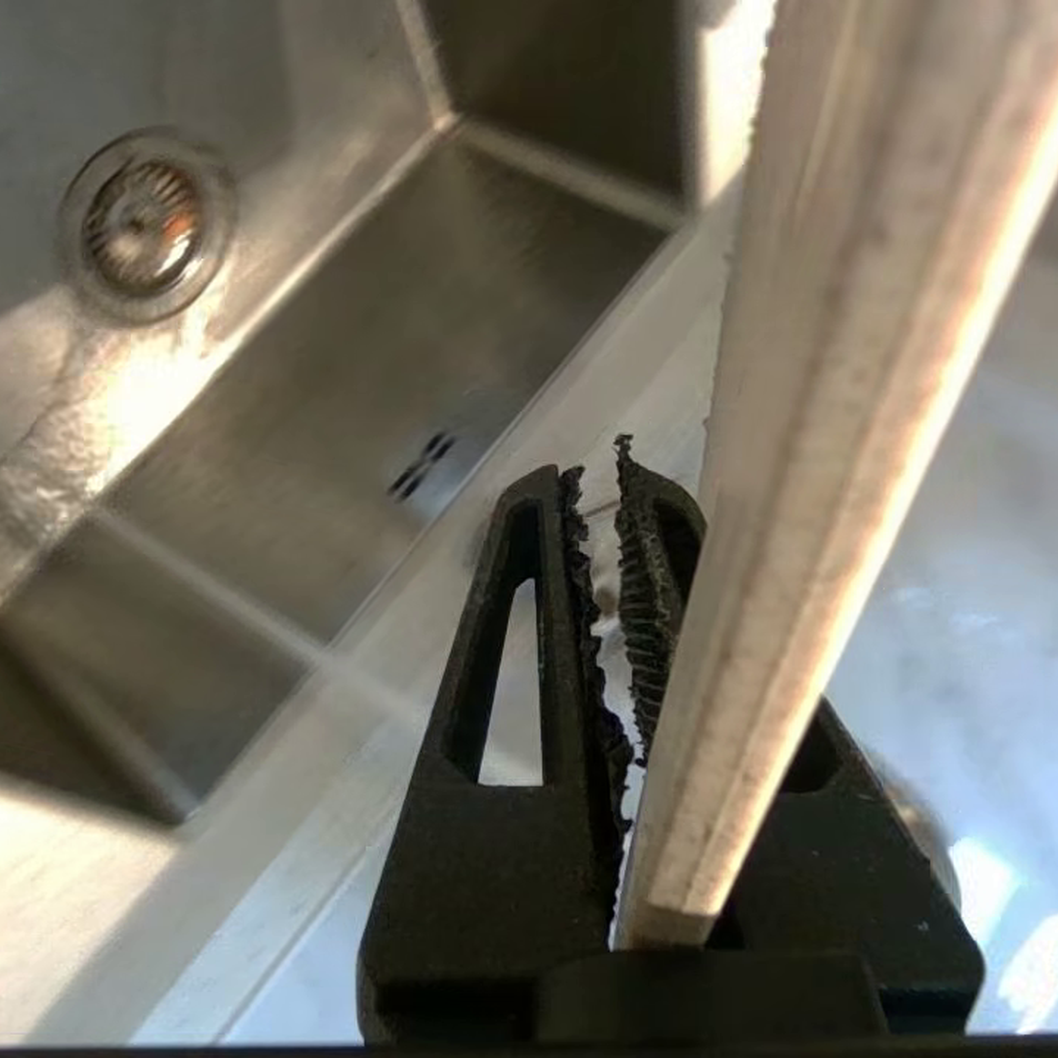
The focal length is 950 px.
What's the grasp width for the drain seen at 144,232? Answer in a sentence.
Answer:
To fit around the drain seen at 144,232, the fingers should spread 4.1 inches.
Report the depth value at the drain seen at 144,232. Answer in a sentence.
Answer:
The drain seen at 144,232 is at a depth of 21.9 inches.
